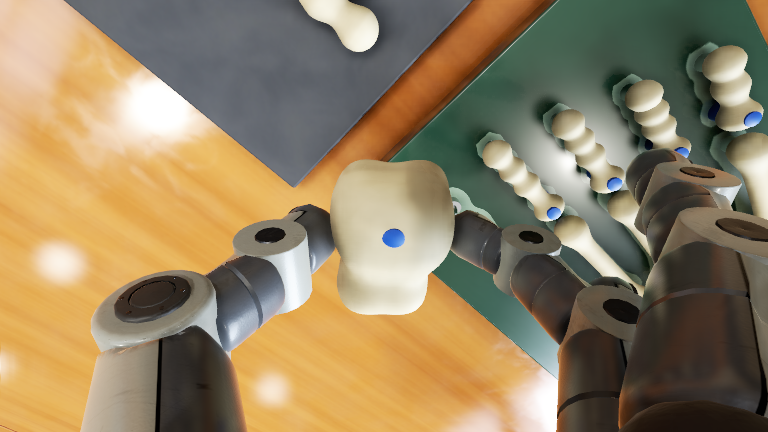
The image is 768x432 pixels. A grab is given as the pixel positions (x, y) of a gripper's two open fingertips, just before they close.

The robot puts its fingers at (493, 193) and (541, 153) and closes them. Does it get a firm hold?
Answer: Yes

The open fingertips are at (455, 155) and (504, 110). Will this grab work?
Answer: No

